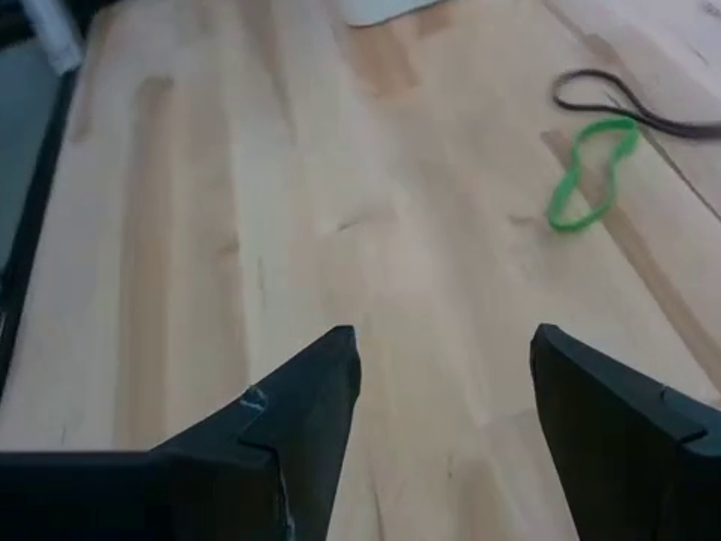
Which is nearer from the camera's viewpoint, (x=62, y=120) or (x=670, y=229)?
(x=670, y=229)

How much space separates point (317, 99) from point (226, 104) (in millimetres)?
77

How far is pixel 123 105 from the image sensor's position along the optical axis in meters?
0.412

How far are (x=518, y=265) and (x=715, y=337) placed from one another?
82 mm

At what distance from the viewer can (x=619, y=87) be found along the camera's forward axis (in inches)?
10.11

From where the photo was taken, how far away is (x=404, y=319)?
0.730 feet

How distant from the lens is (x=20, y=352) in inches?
11.38

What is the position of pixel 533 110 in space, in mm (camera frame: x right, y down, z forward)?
(98, -91, 268)

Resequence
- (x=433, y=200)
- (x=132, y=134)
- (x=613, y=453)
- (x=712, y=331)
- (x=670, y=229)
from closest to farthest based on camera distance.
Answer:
1. (x=613, y=453)
2. (x=712, y=331)
3. (x=670, y=229)
4. (x=433, y=200)
5. (x=132, y=134)

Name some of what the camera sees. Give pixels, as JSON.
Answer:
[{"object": "green band", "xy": [589, 175]}, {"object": "dark band", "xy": [714, 129]}]

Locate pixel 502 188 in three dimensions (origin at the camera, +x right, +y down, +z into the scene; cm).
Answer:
(7.3, -4.2, 24.5)

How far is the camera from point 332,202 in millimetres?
277

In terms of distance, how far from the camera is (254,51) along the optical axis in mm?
398

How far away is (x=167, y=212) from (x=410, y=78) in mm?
177

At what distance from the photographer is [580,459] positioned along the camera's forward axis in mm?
80

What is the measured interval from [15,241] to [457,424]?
32.5cm

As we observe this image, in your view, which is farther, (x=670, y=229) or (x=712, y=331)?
(x=670, y=229)

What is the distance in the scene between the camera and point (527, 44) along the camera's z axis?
30.0 centimetres
